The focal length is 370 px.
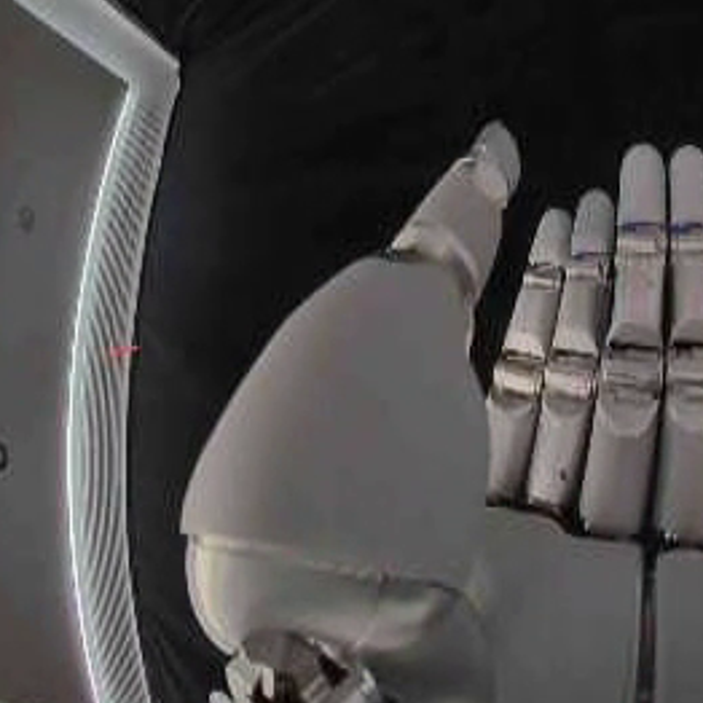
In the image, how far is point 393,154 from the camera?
2.389ft

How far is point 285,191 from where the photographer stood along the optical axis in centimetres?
91.2

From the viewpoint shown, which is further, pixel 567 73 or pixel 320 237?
pixel 320 237

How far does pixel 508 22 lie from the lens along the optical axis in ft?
1.92

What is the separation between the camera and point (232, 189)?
1.06 meters

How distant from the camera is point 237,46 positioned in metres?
1.21

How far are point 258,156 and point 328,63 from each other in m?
0.29

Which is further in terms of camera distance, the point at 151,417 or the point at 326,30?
the point at 151,417

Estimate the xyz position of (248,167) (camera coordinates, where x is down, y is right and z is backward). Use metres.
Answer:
(-0.424, -0.325, -1.025)

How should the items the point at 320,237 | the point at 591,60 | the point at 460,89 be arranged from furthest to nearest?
the point at 320,237
the point at 460,89
the point at 591,60

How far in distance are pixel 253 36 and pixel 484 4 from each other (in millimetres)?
920

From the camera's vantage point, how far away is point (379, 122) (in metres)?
0.76

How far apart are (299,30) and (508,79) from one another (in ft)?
2.48

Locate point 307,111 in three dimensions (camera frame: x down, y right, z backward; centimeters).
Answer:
(-51.3, -14.2, -90.8)

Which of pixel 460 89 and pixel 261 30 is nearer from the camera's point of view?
pixel 460 89

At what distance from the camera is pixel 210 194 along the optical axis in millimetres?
1131

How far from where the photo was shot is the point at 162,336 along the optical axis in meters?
1.22

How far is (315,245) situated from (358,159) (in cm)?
18.5

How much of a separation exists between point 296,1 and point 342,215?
78.8 centimetres

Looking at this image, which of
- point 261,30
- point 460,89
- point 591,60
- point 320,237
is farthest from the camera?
point 261,30

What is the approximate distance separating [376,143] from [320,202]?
0.572ft

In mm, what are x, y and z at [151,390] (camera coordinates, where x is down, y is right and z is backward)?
(126, -728, -1248)

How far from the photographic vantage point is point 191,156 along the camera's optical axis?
126.3 centimetres
